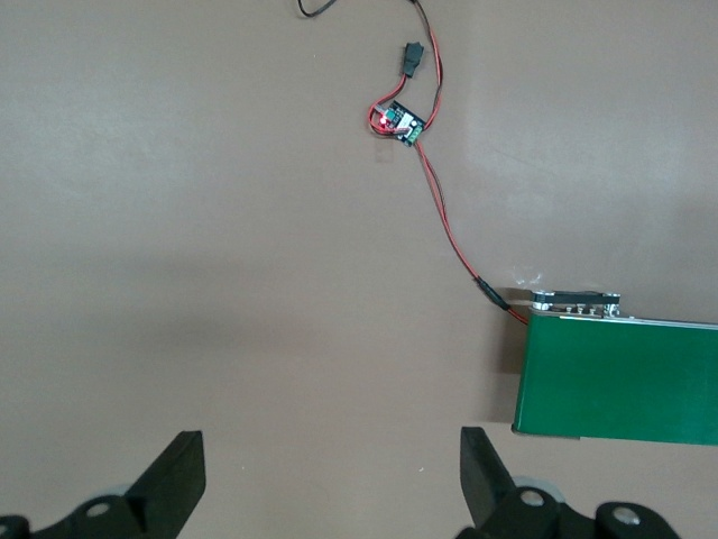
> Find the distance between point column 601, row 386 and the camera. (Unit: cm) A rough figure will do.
52
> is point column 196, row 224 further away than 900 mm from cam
No
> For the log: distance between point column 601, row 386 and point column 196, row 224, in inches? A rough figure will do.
21
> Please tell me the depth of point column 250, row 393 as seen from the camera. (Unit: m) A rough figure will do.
0.59
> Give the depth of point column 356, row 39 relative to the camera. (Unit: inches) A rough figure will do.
21
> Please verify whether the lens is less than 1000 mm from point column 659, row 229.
Yes
